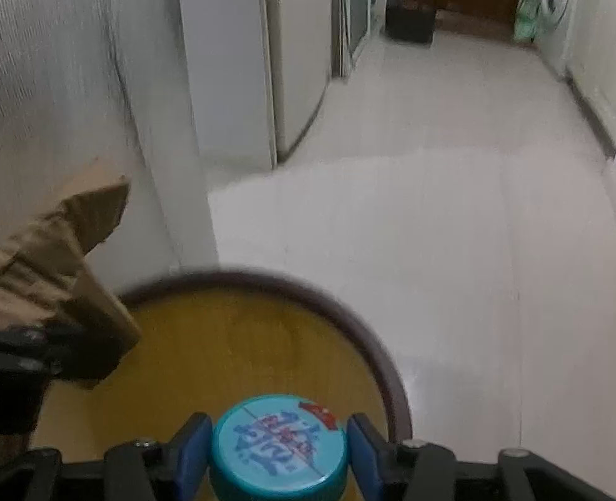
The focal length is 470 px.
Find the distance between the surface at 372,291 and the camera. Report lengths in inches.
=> approximately 39.7 inches
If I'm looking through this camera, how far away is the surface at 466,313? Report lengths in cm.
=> approximately 96.2 centimeters
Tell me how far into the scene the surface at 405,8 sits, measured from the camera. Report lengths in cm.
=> approximately 213.5 centimeters
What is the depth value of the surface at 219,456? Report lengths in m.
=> approximately 0.119 meters
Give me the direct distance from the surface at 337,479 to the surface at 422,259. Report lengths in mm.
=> approximately 1001 millimeters
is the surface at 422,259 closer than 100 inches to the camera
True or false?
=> true
